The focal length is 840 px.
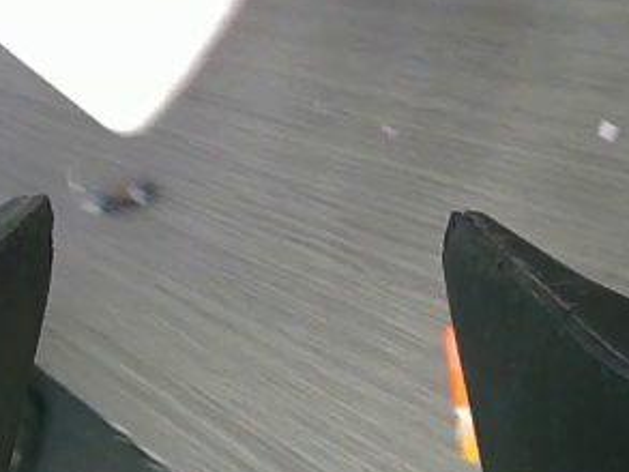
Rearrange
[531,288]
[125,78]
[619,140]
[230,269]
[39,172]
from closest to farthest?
[531,288]
[125,78]
[619,140]
[230,269]
[39,172]

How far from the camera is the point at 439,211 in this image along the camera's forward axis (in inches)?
11.70

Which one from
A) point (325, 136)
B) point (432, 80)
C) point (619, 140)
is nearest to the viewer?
point (619, 140)

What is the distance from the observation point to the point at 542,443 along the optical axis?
106mm

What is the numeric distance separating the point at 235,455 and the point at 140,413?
0.206ft

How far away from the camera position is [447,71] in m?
0.295

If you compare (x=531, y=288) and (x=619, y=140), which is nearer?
(x=531, y=288)

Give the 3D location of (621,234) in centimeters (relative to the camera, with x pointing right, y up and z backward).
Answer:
(9.1, 0.1, -25.8)

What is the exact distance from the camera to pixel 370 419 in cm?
31.6

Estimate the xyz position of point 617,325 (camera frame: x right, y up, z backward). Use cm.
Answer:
(3.3, -0.9, -9.7)

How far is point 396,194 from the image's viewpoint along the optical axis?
0.308 m

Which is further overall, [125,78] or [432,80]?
[432,80]

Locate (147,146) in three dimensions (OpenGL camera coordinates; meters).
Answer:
(-0.081, 0.043, -0.399)

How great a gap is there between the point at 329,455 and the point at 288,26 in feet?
0.555

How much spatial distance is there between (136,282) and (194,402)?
66 millimetres

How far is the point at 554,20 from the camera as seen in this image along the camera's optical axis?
26.9 centimetres

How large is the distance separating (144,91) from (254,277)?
187 millimetres

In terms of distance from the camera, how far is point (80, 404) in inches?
16.81

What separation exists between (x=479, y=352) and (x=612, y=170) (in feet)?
0.484

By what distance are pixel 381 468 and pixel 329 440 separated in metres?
0.024

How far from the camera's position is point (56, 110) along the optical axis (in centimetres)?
44.8

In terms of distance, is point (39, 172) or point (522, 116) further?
point (39, 172)

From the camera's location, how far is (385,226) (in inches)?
12.28
